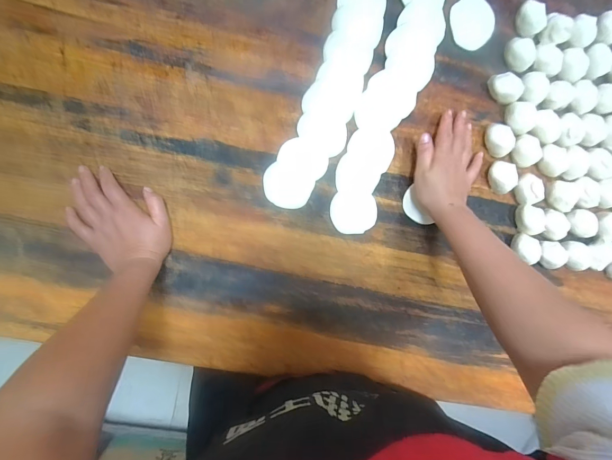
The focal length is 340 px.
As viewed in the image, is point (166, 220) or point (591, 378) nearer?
point (591, 378)

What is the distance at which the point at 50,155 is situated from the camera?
1.446 feet

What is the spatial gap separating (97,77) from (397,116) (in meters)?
0.41

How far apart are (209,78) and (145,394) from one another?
131.7cm

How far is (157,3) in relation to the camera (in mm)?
451

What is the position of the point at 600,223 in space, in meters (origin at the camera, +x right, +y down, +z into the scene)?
(0.465, -0.010, 0.534)

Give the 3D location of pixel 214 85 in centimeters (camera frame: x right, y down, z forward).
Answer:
(-12.7, -19.9, 46.6)

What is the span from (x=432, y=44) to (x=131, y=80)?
0.42 meters

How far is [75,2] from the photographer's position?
440 mm

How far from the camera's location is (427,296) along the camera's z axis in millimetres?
525

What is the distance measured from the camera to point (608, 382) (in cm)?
23.6

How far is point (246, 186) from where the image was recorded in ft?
1.56

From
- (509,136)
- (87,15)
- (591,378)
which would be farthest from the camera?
(509,136)

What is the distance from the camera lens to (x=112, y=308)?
12.18 inches

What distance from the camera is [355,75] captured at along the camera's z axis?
1.569 ft

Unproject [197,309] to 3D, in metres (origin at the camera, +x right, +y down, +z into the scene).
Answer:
(-0.153, 0.112, 0.476)

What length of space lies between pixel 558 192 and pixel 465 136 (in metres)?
0.18

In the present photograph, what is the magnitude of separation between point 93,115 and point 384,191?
1.358ft

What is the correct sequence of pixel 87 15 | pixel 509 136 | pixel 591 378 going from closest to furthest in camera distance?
pixel 591 378, pixel 87 15, pixel 509 136

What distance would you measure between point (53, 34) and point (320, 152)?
1.241ft

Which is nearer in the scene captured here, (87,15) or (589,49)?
(87,15)

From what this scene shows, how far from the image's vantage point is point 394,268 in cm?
51.4
